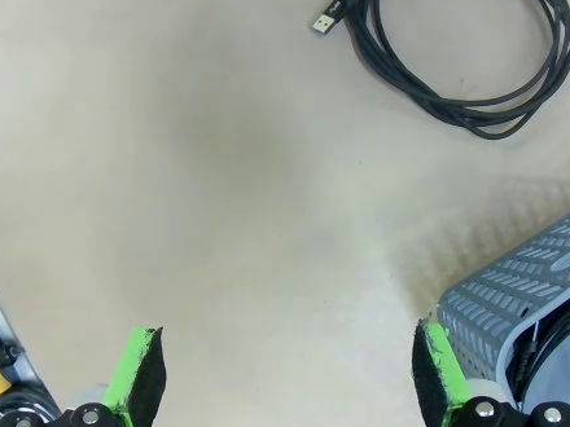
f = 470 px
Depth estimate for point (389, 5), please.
31.2 cm
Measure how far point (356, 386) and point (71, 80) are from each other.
30.8 cm
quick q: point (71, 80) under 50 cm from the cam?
yes
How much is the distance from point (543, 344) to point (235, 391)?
23.4 cm
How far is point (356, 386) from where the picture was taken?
32.5 cm
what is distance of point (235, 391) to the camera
32.5 cm
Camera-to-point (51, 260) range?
31.9 cm
